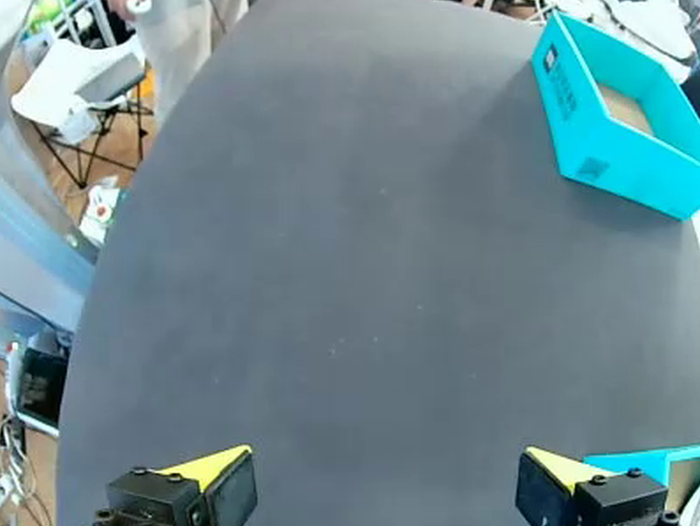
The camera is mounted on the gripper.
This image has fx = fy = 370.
How far off is point 353,122 from whoever took this picture?
(A) 0.865 metres (B) 0.532 metres
B
If you measured straight from point 554,48 to point 267,170 with a ruler, what would you get?
(A) 0.320 metres (B) 0.557 metres
B
Compared to point 699,380, how much farther from the lens is point 554,48?
(A) 0.034 metres (B) 0.059 metres (C) 0.176 metres (D) 0.102 metres
C
Tell me the distance between the camera and point 267,170.
(A) 0.490 metres (B) 1.002 metres
A
How far does the camera sit from point 492,177?
(A) 2.299 metres (B) 0.493 metres (C) 1.064 metres
B
How far into the scene is point 274,265, counting from the camera?
(A) 0.426 metres (B) 0.620 metres
A
From where this photo was taken, how far away is point 171,398?
(A) 0.357 metres (B) 0.720 metres (C) 1.453 metres
A
what is distance between point 171,398 and point 274,265
(A) 0.418 metres (B) 0.191 metres
B
